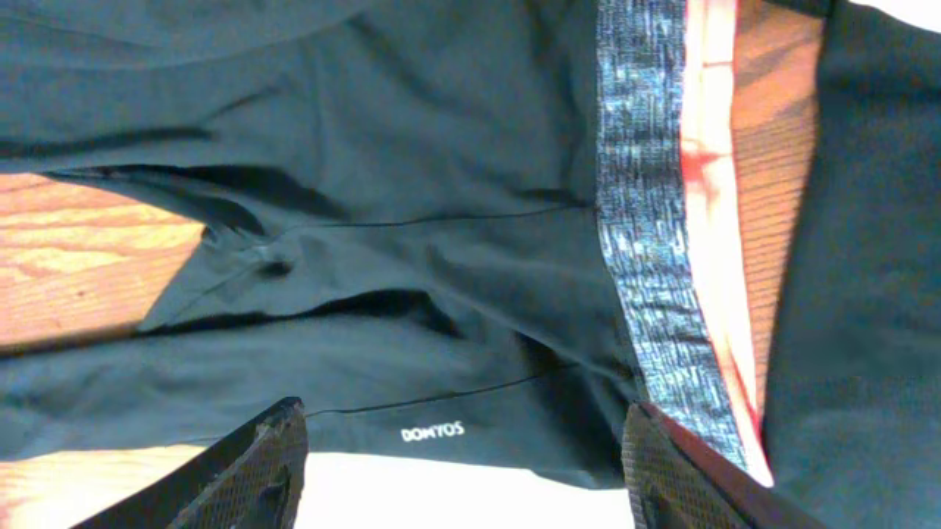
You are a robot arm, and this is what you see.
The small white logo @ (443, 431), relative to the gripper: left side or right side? left
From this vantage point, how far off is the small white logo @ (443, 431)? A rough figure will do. 11 inches
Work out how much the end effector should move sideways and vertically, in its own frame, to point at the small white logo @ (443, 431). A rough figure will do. 1 inch to the left, 5 inches down
